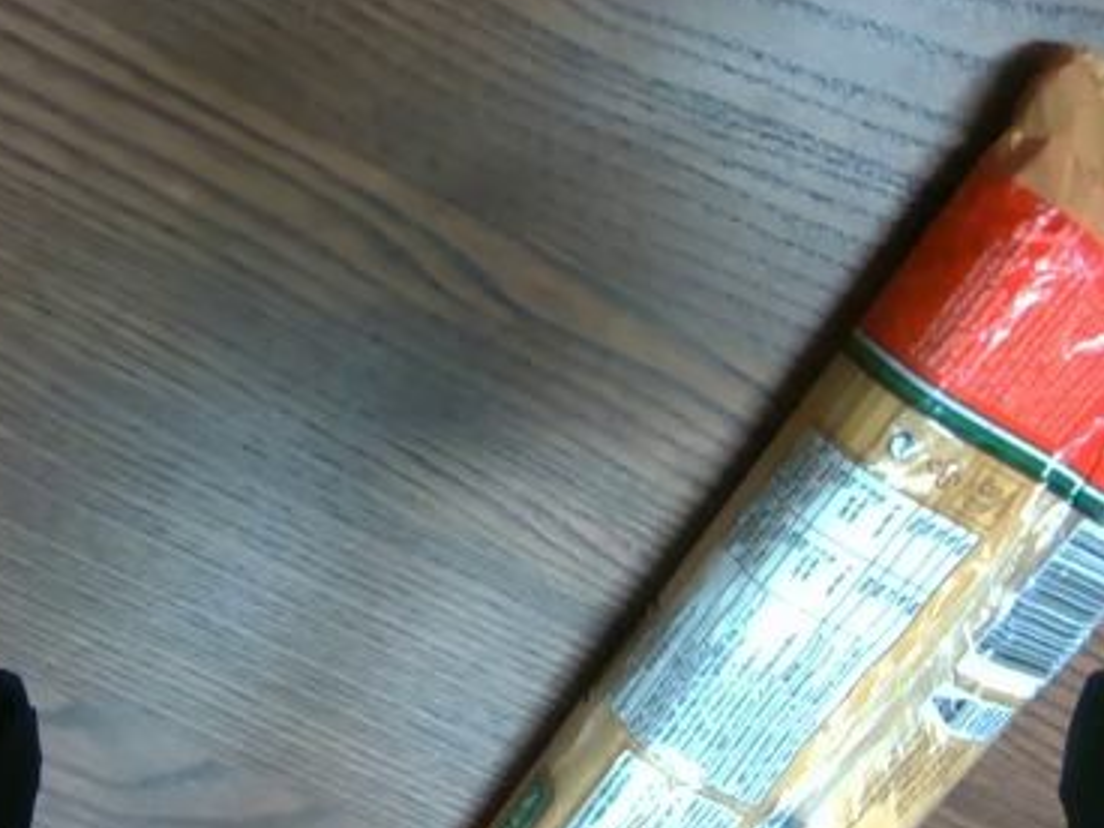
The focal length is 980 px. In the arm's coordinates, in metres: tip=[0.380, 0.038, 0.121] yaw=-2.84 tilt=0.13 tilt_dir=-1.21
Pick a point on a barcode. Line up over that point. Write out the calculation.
Barcode: pixel (1093, 571)
Where the gripper would land: (533, 343)
Gap right in the picture ≈ 0.117 m
Gap up in the picture ≈ -0.038 m
Picture right, in the arm's axes = (cos(yaw), sin(yaw)) = (cos(-2.84), sin(-2.84)) = (-0.955, -0.297)
Picture up, in the arm's axes = (-sin(yaw), cos(yaw)) = (0.297, -0.955)
Move = gap right * picture right + gap up * picture up = 0.117 * (-0.955, -0.297) + (-0.038) * (0.297, -0.955) = (-0.123, 0.002) m
New position = tip + move = (0.380, 0.038) + (-0.123, 0.002) = (0.257, 0.040) m
Distance to move = sqrt((-0.123)^2 + 0.002^2) = 0.123 m
Lined up before the move (within 0.02 m)? 0.123 >= 0.02, so no
